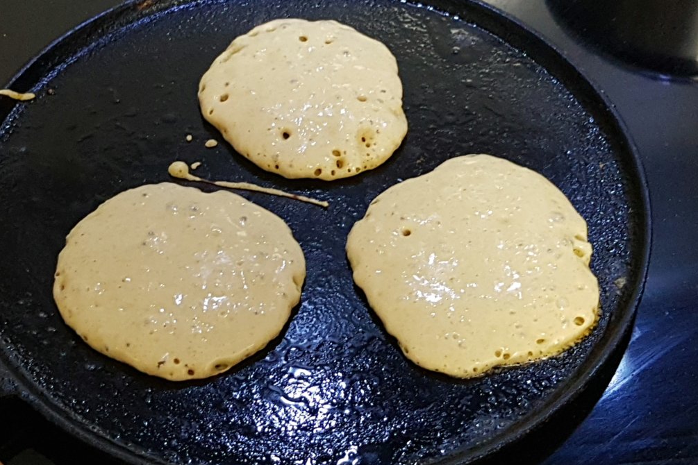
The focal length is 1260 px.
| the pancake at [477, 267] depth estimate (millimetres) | 508 |
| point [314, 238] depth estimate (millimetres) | 528 |
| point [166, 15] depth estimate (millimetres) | 601 |
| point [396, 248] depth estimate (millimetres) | 515 |
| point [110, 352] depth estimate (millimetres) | 488 |
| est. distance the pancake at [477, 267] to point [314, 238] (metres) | 0.070 |
